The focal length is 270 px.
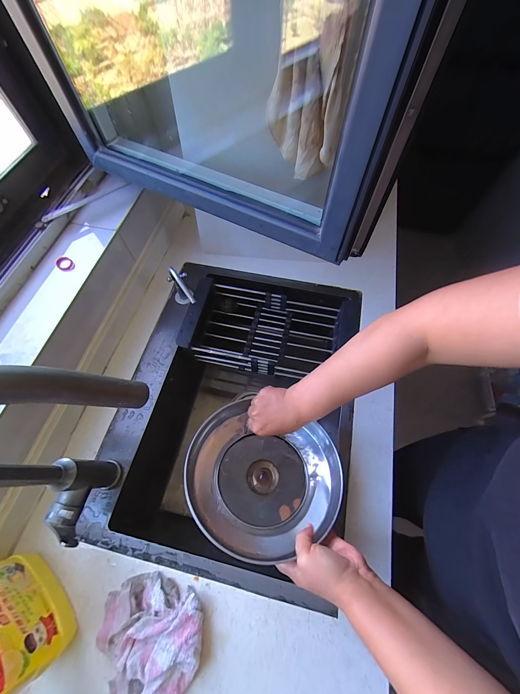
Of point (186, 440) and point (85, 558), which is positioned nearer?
point (85, 558)

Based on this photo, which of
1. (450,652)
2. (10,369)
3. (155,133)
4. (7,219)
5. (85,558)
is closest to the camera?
(10,369)

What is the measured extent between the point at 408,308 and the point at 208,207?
38.4 centimetres

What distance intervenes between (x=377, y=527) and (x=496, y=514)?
260 mm

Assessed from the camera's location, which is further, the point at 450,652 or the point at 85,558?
the point at 85,558

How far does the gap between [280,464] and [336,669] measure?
0.270 metres

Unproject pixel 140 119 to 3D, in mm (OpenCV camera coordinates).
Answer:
(-248, -469, 564)

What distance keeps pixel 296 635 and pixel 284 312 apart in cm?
60.5

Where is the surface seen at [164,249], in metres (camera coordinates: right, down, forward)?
(-0.244, -0.248, 0.695)

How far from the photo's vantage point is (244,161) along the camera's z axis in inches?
23.41

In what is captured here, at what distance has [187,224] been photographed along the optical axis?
2.552ft

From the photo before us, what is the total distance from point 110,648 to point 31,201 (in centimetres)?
78.2

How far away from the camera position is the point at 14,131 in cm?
53.8

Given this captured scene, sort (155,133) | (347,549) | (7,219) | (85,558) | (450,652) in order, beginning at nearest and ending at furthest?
(450,652) < (347,549) < (85,558) < (7,219) < (155,133)

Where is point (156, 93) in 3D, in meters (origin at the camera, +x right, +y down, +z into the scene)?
(-0.210, -0.515, 0.554)

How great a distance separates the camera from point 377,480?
0.484 m

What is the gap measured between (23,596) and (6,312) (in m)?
0.424

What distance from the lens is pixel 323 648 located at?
1.267ft

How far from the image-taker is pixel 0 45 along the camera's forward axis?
1.499ft

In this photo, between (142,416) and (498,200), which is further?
(498,200)

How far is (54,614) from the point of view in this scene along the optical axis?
1.207 ft

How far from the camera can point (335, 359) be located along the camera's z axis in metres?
0.386

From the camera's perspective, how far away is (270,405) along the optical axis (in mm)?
437
